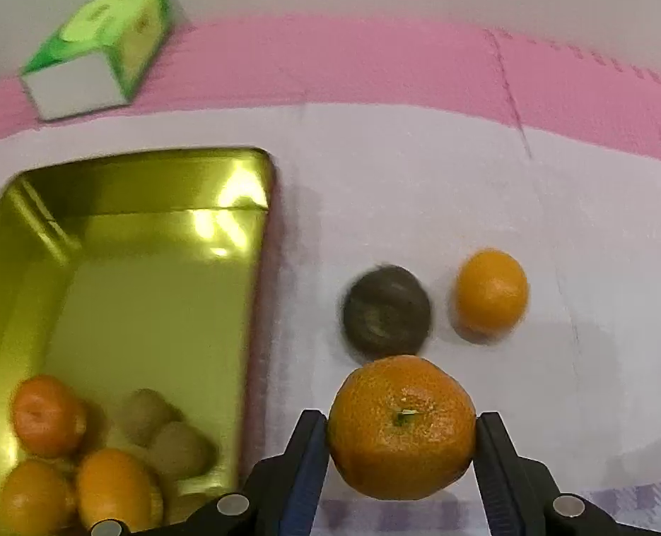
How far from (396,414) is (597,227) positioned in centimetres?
21.0

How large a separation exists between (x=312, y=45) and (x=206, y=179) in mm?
192

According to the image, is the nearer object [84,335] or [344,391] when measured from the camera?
[344,391]

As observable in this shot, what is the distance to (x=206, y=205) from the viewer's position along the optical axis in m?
0.238

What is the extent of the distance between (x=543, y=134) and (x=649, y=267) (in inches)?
4.80

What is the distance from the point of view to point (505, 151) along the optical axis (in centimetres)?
26.5

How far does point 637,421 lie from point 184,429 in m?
0.214

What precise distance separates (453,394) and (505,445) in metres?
0.019

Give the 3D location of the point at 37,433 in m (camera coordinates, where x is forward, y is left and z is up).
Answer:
(0.150, 0.133, -0.067)

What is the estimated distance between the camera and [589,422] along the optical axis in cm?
17.0

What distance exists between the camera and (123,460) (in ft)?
0.484

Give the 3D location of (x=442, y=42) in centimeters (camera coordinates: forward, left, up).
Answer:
(33.8, -9.1, 20.3)

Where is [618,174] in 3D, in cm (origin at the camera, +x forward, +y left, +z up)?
(25.8, -20.4, 7.4)

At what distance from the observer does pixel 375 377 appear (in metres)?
0.106

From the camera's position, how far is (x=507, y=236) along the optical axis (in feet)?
0.749

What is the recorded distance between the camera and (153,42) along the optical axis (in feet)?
1.101

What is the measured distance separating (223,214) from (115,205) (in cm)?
7.0

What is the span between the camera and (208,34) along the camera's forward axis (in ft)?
1.188

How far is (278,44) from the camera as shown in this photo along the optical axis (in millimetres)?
341

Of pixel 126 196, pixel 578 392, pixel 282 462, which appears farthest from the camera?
pixel 126 196

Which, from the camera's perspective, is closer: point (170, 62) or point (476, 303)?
point (476, 303)

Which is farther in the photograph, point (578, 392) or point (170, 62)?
point (170, 62)

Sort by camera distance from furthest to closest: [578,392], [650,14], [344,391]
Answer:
1. [650,14]
2. [578,392]
3. [344,391]
